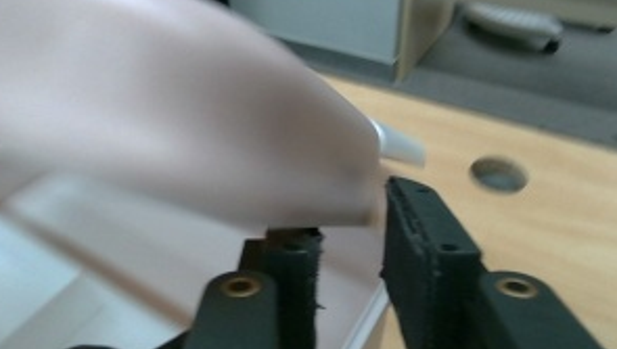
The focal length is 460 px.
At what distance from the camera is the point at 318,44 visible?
5.874 ft

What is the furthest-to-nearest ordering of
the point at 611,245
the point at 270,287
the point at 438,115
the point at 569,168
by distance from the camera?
1. the point at 438,115
2. the point at 569,168
3. the point at 611,245
4. the point at 270,287

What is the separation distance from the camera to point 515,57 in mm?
1719

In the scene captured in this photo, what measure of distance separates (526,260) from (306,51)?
1.606m

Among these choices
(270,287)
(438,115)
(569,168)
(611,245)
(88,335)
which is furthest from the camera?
(438,115)

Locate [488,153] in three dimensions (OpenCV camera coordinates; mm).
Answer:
(166, -19, 420)

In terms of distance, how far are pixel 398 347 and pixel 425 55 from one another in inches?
64.33

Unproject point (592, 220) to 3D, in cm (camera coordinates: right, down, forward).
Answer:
(22.3, 3.6, 35.3)

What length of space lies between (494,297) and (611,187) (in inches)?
15.25

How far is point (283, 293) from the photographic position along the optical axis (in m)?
0.077

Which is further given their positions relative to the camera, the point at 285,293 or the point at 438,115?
the point at 438,115

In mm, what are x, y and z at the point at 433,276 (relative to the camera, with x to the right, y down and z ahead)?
(20, 16, 71)

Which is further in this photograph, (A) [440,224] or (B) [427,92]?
(B) [427,92]

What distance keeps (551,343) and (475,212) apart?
12.87 inches

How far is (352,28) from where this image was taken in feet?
5.495

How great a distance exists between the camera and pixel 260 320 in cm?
6.2

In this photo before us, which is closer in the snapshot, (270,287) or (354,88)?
(270,287)

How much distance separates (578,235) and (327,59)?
1.515 metres

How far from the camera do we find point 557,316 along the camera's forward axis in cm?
6.1

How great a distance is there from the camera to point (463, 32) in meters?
1.901

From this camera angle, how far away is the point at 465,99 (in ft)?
5.002

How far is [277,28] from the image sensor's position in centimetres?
183.7

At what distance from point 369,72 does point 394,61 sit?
9.7cm
